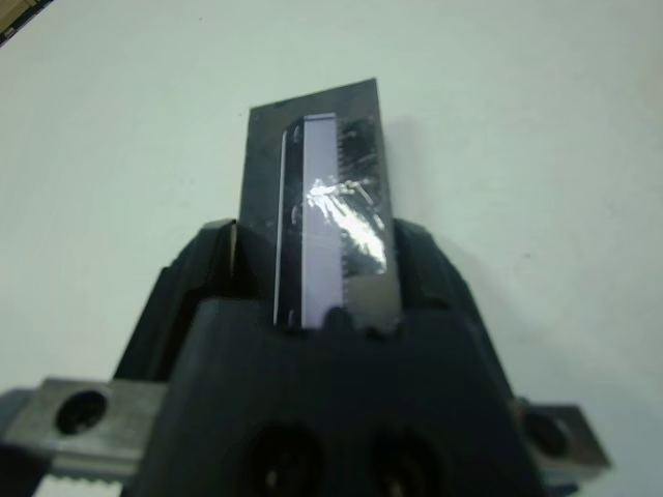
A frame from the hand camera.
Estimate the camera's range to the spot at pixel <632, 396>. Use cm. 7.8 centimetres
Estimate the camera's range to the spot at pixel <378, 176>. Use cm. 9.6 centimetres
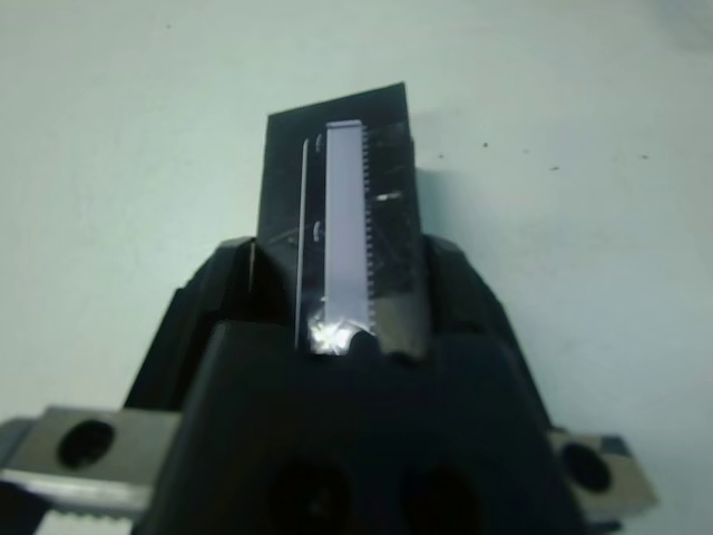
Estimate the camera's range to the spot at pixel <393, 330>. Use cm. 8.5 centimetres
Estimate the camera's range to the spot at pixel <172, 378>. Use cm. 6.2 centimetres
